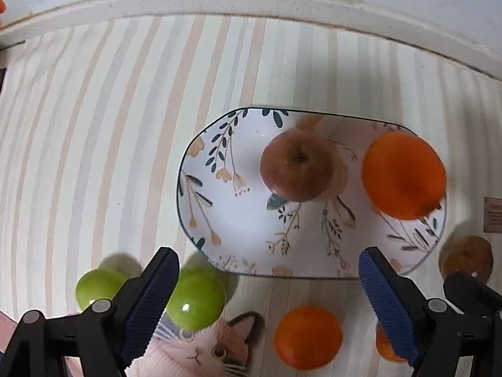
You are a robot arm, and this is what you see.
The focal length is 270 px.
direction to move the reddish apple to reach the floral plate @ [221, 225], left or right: left
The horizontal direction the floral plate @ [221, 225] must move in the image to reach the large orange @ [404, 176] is right.
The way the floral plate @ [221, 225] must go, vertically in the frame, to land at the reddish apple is up.
